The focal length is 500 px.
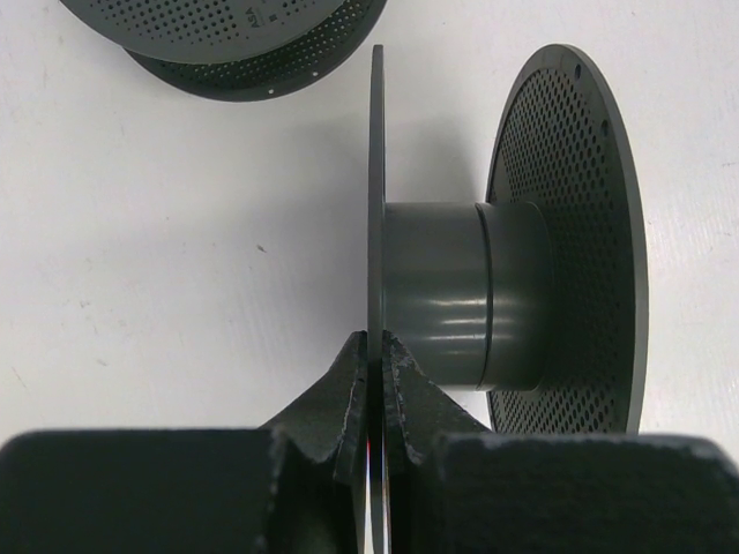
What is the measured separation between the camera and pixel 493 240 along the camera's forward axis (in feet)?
0.588

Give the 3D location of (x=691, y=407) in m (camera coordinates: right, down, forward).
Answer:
(0.205, 0.084, 0.308)

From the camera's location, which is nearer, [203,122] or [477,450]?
[477,450]

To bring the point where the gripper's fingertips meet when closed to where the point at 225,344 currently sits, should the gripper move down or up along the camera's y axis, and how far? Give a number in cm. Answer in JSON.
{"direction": "down", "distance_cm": 2.4}

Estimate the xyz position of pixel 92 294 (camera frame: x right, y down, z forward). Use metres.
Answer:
(-0.180, 0.012, 0.330)

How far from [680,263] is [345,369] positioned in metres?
0.284

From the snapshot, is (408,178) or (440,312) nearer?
(440,312)

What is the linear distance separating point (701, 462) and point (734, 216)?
0.346 metres

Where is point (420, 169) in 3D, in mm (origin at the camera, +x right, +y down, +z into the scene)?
(33, -68, 315)

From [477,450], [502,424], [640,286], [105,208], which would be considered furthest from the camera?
[105,208]

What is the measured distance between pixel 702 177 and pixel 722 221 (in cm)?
3.0

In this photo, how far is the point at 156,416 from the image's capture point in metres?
0.330

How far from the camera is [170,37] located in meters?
0.255

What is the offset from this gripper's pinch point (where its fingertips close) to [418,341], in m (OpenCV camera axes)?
(0.013, 0.002, 0.022)

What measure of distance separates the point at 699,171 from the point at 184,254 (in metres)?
0.330

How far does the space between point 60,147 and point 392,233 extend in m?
0.264

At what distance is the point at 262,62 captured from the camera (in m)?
0.314

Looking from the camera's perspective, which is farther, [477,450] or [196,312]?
[196,312]

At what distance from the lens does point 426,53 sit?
312 mm

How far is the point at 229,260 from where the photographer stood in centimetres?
32.4

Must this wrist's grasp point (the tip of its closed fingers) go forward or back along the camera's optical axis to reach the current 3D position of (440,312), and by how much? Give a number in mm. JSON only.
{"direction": "forward", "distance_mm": 21}

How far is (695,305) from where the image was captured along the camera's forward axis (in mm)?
306

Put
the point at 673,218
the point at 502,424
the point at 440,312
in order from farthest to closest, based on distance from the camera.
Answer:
the point at 673,218 > the point at 502,424 > the point at 440,312

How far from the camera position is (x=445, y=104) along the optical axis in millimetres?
313

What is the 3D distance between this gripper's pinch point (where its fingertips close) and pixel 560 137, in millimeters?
94

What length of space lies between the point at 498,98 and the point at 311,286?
6.56 inches

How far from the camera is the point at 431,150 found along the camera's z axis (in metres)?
0.314
